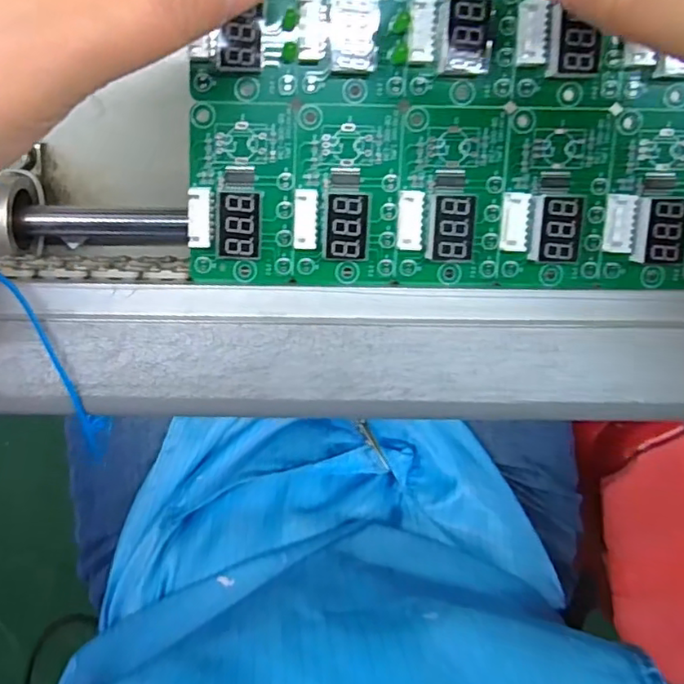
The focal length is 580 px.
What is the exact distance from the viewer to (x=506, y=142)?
20.4cm

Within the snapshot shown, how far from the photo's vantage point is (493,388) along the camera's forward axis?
21.7cm

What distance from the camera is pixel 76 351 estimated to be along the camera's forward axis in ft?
0.626

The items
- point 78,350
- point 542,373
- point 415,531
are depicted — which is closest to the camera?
point 78,350

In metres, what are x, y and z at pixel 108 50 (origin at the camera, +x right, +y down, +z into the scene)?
(-0.046, -0.058, 0.104)

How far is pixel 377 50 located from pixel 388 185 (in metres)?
0.045

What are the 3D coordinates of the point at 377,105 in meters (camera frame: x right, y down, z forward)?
(0.012, -0.081, 0.193)

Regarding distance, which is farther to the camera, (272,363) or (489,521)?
(489,521)

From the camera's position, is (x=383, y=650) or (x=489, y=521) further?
(x=489, y=521)

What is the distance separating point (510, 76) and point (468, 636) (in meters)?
0.192

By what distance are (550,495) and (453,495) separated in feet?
0.275

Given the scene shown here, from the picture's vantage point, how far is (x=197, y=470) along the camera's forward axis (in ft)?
1.221

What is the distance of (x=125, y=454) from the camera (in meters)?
0.394

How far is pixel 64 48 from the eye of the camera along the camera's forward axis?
96 mm

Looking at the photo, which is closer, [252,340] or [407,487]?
[252,340]

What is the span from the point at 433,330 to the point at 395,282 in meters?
0.021

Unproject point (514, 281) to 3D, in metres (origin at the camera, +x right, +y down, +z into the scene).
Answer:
(0.061, -0.023, 0.219)

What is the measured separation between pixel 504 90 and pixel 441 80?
22 mm

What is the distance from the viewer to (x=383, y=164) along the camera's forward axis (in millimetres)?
199

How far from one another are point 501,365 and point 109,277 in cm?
14.2

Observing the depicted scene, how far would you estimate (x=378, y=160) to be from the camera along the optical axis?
0.199 m

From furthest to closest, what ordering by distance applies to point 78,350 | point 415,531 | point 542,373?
point 415,531
point 542,373
point 78,350

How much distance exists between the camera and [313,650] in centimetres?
20.3
